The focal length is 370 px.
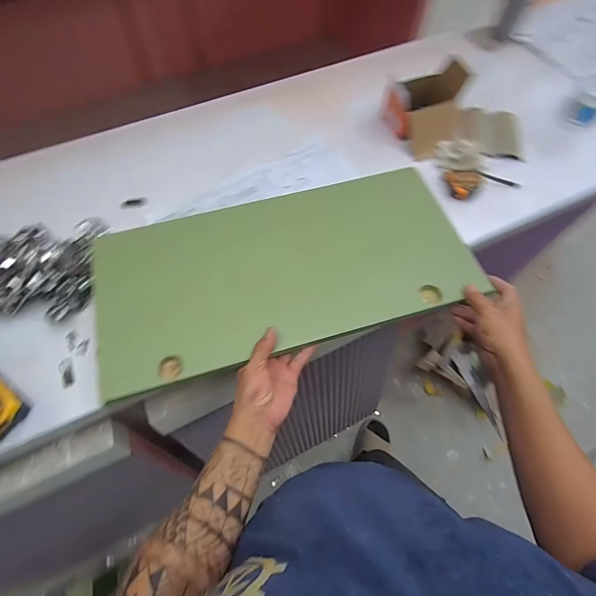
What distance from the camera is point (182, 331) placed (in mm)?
750

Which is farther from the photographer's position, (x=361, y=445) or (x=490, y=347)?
(x=361, y=445)

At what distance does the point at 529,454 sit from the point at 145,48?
2.526 meters

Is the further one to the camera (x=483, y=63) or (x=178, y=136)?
(x=483, y=63)

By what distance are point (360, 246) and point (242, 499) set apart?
1.808 ft

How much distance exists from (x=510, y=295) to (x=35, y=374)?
0.754 m

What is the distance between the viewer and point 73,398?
0.590m

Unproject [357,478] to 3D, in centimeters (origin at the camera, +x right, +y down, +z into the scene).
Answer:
(6.9, 21.1, 42.8)

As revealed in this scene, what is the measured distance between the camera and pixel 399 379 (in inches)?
57.89

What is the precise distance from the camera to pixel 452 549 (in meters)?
0.260

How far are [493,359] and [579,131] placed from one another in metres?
0.682

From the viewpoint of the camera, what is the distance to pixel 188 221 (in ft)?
2.465

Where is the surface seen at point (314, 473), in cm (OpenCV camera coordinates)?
(2.2, 23.7, 49.6)

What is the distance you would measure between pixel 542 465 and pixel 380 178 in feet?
1.811

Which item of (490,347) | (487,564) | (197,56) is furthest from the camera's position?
(197,56)

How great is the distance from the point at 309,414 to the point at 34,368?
94.2 cm

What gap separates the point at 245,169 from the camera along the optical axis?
795mm

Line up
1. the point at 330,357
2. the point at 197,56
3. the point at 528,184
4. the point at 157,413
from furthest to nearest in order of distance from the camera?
1. the point at 197,56
2. the point at 330,357
3. the point at 528,184
4. the point at 157,413

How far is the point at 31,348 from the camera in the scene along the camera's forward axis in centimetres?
61.2

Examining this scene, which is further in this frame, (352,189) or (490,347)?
(352,189)

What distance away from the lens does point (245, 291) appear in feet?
2.700

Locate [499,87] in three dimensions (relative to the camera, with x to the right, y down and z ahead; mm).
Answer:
(531, -556, 968)

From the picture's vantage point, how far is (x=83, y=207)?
2.417ft
